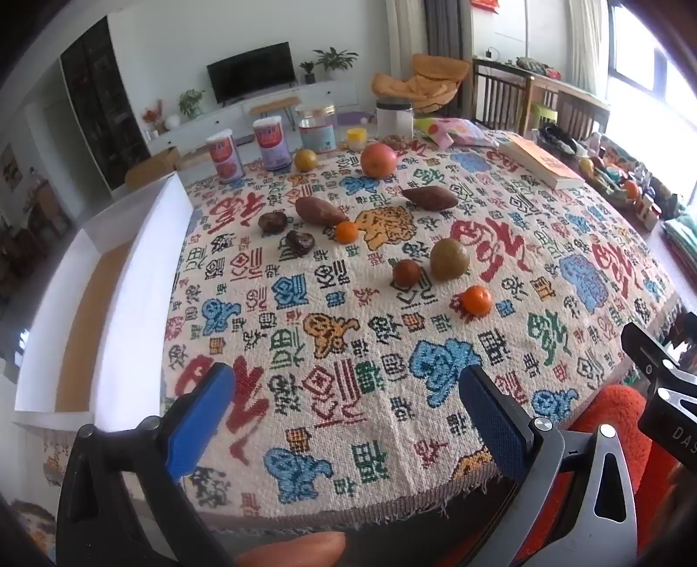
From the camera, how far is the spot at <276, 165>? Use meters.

0.557 m

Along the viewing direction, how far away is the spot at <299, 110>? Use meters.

0.488 m

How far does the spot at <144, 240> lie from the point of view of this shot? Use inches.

11.9 in

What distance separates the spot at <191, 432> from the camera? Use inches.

2.7 in

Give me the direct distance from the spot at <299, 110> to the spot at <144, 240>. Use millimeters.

415 mm

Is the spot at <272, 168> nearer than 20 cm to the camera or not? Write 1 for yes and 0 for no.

0

